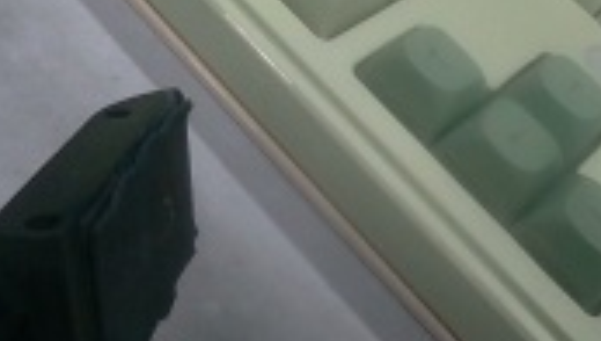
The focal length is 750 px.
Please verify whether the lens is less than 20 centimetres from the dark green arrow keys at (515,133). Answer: Yes
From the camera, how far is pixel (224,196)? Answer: 13.5 centimetres
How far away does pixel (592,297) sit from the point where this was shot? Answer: 11.8 centimetres
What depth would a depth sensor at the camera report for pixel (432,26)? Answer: 13.3 centimetres
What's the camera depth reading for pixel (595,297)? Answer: 11.8 centimetres
